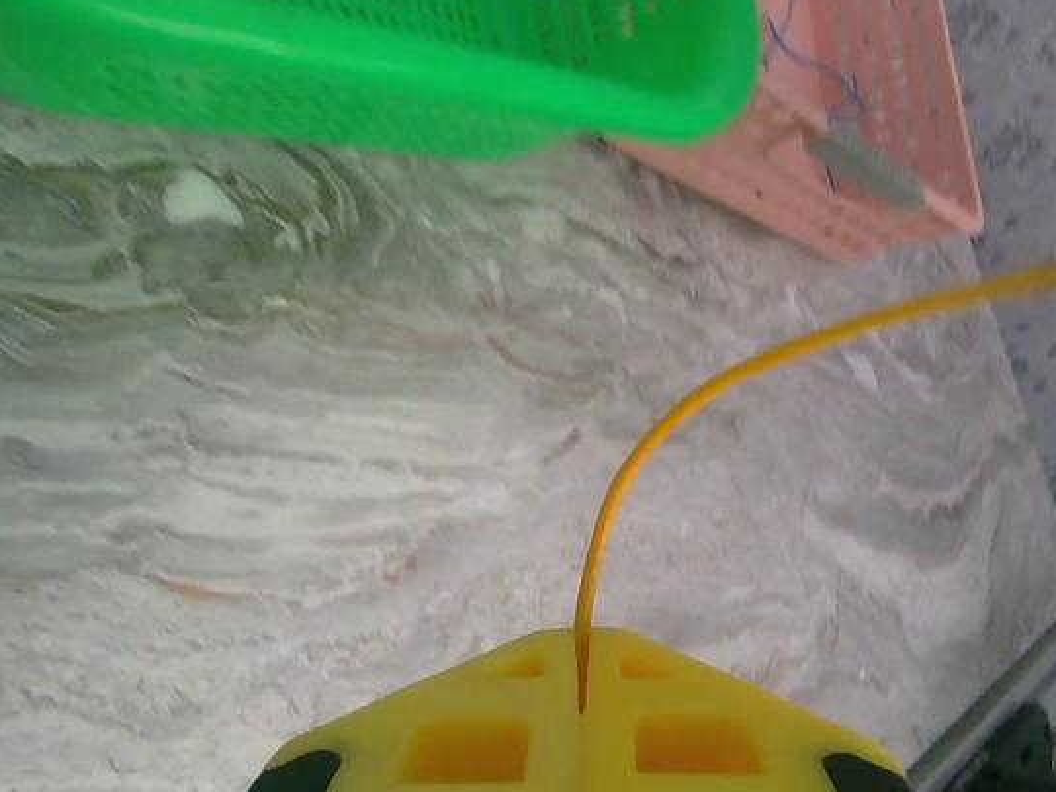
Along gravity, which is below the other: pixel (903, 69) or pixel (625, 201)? pixel (625, 201)
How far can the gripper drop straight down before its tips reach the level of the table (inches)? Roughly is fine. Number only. 6
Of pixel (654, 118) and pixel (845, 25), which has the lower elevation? pixel (845, 25)
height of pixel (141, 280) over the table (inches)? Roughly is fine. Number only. 0
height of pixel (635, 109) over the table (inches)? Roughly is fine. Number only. 4
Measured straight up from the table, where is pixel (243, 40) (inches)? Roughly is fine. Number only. 4
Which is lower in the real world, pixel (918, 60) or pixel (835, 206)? pixel (835, 206)
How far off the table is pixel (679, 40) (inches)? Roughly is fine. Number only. 3
